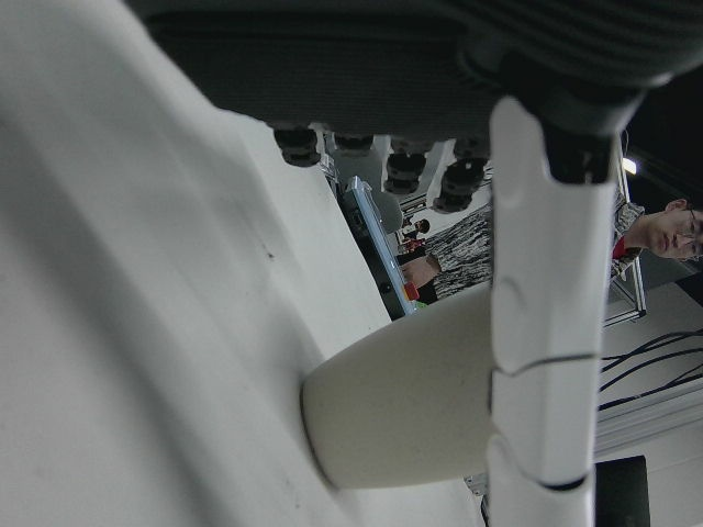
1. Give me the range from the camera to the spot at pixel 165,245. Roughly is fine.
Approx. 0.16 m
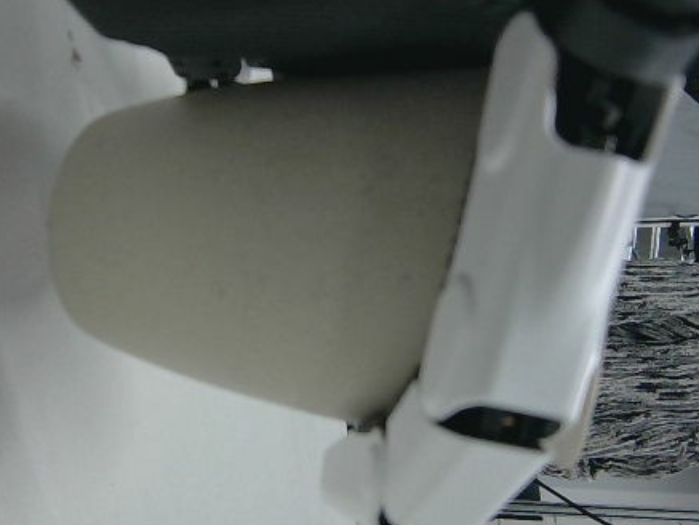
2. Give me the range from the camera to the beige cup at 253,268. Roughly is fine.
Approx. 0.12 m
